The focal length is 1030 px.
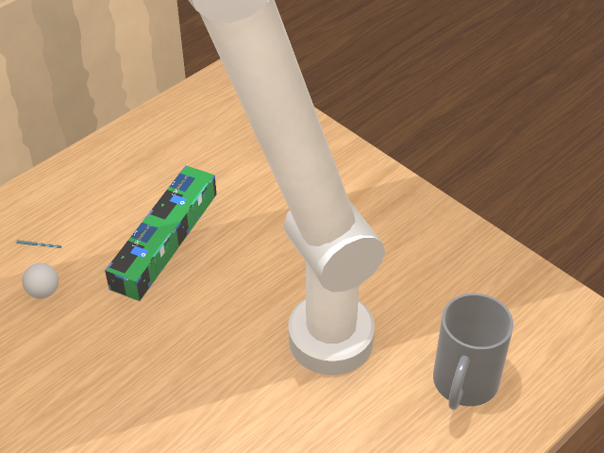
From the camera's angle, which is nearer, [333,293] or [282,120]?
[282,120]

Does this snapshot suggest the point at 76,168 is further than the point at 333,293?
Yes

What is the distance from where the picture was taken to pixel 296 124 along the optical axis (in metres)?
0.874

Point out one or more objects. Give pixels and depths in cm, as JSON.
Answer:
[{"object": "mug", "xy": [469, 361], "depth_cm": 106.3}, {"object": "box", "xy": [160, 233], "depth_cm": 125.2}, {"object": "ball", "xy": [40, 280], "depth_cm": 120.2}]

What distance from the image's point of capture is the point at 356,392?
3.739 feet

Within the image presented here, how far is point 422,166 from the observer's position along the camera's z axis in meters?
2.619

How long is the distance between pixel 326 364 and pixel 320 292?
0.101m

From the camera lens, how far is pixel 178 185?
130.9cm

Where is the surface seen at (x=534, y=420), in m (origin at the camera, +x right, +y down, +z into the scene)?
(0.251, 0.209, 1.115)

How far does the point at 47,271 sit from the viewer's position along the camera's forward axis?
1.210 m

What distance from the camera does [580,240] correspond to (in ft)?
8.022

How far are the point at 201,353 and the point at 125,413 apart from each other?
112mm

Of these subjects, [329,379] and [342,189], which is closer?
[342,189]

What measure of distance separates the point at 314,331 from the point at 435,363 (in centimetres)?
13.7

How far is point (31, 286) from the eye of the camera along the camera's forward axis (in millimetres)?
1203

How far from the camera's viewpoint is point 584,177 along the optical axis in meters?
2.588

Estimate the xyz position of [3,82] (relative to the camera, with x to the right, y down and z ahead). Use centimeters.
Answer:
(-42.8, -20.6, 145.8)

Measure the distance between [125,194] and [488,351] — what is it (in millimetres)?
544
